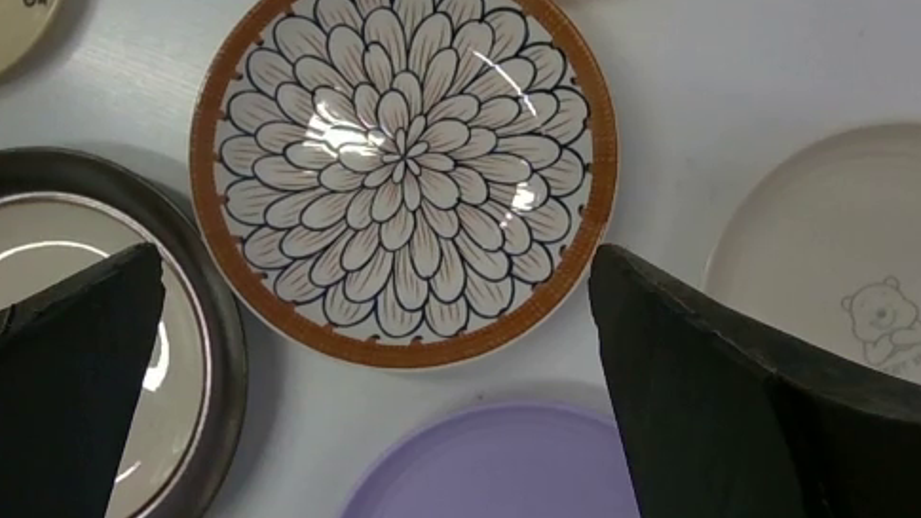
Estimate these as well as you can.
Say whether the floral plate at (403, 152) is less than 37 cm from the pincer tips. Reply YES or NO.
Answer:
YES
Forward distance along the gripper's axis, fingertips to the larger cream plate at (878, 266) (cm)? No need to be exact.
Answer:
12 cm
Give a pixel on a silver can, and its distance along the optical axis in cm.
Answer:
This photo doesn't show any silver can.
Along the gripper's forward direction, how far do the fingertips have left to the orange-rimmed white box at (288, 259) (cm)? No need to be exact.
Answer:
I can't tell, because I don't see any orange-rimmed white box.
